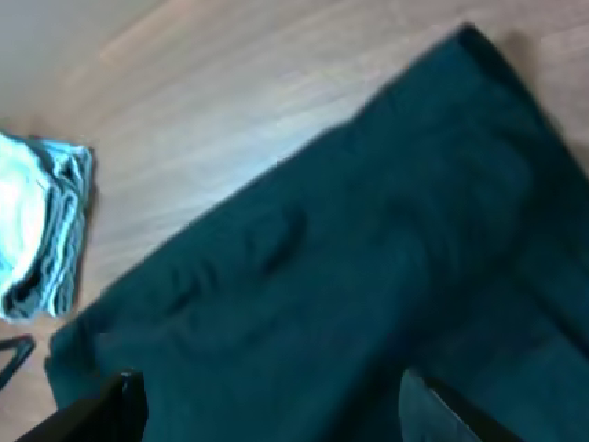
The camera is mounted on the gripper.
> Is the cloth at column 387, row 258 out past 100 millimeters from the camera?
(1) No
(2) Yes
2
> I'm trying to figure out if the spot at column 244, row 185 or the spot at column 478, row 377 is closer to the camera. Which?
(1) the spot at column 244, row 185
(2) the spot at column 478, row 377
2
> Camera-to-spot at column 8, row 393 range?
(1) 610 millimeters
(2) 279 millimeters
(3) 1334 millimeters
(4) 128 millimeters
1
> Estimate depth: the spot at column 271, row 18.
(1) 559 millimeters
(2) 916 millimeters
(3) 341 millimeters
3
